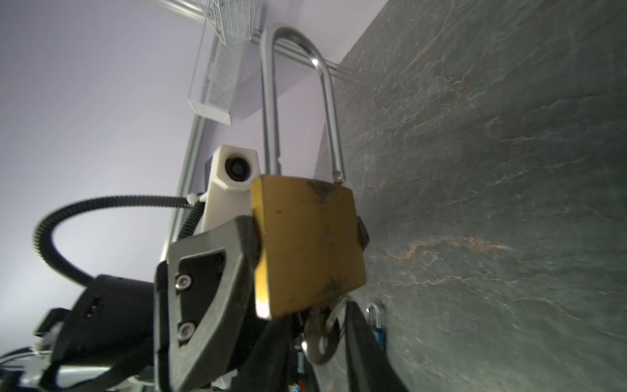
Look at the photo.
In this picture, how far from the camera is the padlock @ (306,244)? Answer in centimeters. ~8.7 centimeters
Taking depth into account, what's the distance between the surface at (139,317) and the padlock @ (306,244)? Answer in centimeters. ~16.5 centimeters
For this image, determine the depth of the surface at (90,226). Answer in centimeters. ~63.8 centimeters
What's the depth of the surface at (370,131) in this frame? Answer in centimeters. ~40.6 centimeters
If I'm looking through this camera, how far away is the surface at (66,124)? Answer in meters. ~0.610 meters
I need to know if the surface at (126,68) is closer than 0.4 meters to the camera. No
